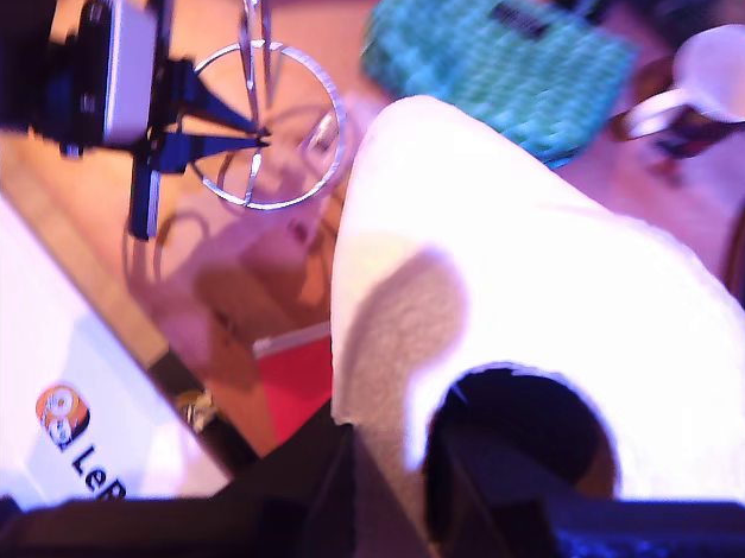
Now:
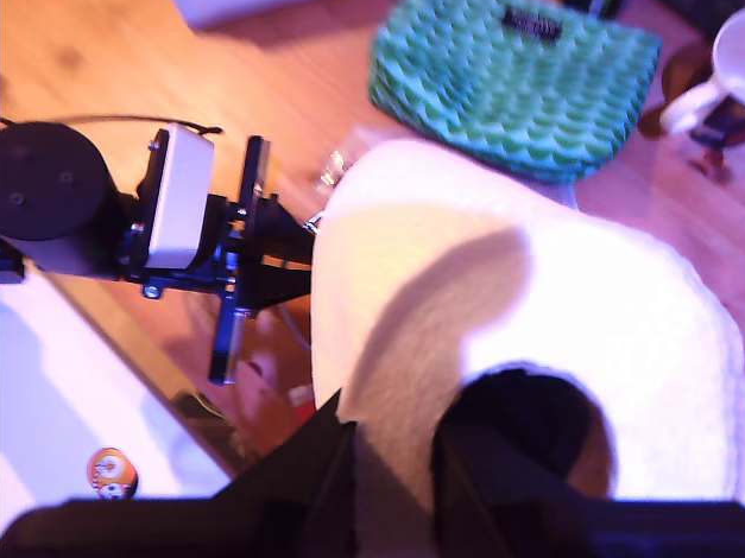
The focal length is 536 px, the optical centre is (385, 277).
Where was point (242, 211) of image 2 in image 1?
moved
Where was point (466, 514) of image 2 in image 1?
on the gripper
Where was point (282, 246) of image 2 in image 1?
moved
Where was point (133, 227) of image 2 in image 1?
moved
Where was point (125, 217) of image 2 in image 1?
moved
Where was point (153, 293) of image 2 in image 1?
moved
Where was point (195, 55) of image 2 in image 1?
[193, 2]
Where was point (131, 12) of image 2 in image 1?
out of view
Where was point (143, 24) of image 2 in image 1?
out of view
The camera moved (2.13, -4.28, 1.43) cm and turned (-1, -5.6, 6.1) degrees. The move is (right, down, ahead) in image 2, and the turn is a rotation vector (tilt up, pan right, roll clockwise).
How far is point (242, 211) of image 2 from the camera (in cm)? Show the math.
Match in image 1: it moved, so can't triangulate
Depth by eye ≈ 34.3 cm
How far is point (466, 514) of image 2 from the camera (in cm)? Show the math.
Match in image 1: it moves with the camera, so can't triangulate
Depth by eye ≈ 8.5 cm
